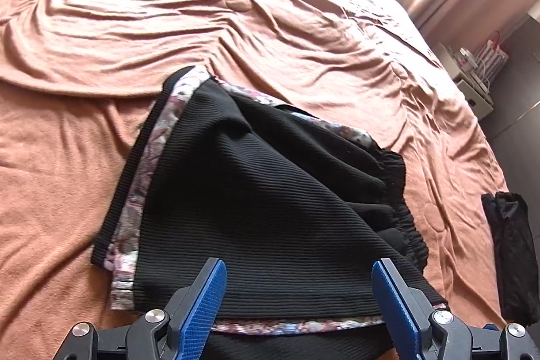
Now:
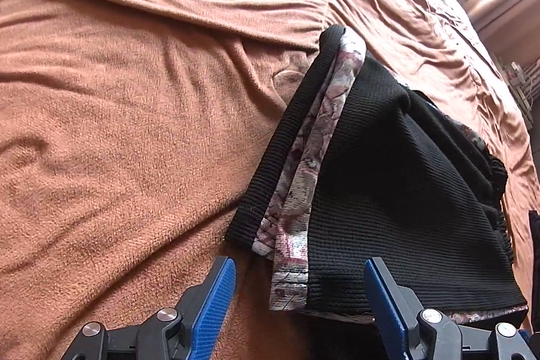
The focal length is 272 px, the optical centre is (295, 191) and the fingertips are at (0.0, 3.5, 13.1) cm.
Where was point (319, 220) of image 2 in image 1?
[149, 242]
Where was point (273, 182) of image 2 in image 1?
[116, 216]
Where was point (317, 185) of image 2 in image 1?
[143, 214]
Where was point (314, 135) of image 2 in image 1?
[136, 175]
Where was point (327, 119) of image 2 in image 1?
[145, 160]
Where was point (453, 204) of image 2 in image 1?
[301, 211]
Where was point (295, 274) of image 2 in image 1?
[123, 283]
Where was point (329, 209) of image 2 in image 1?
[159, 232]
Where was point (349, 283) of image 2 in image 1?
[171, 288]
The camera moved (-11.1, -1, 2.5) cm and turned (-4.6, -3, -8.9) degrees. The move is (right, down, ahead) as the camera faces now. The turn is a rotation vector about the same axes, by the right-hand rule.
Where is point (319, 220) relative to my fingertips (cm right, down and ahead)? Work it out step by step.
Match in image 1: (149, 242)
Lens distortion: too large to triangulate
Depth ~ 15.2 cm
Right of the camera = (x - centre x) * depth / focal length = (319 - 295) * 15.2 / 272 = 1.3 cm
Down from the camera = (y - centre y) * depth / focal length = (220 - 191) * 15.2 / 272 = 1.6 cm
Offset = (right, down, depth) - fingertips = (1.3, 1.6, 15.2) - (0.0, 3.5, 13.1) = (1.3, -1.9, 2.1) cm
Between the fingers? no
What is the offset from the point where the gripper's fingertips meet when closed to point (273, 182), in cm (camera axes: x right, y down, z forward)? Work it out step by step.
Match in image 1: (116, 216)
Lens distortion: too large to triangulate
Depth ~ 15.2 cm
Right of the camera = (x - centre x) * depth / focal length = (273 - 295) * 15.2 / 272 = -1.2 cm
Down from the camera = (y - centre y) * depth / focal length = (182 - 191) * 15.2 / 272 = -0.5 cm
Offset = (right, down, depth) - fingertips = (-1.2, -0.5, 15.2) - (0.0, 3.5, 13.1) = (-1.2, -4.0, 2.1) cm
Between the fingers? no
